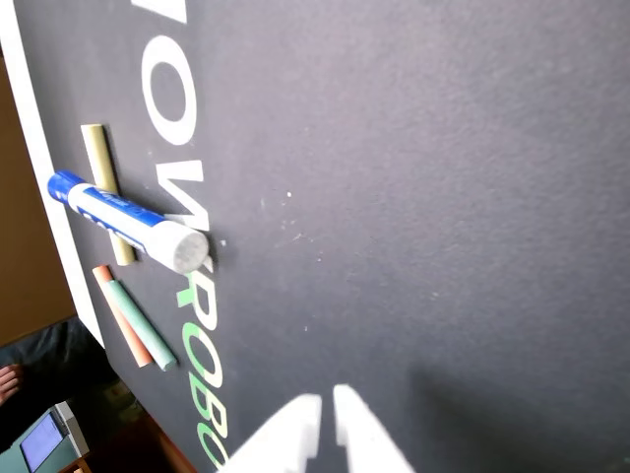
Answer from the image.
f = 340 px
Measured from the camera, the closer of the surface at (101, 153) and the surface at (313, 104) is the surface at (313, 104).
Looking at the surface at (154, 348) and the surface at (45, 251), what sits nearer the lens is the surface at (154, 348).
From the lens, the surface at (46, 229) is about 18.6 inches away.
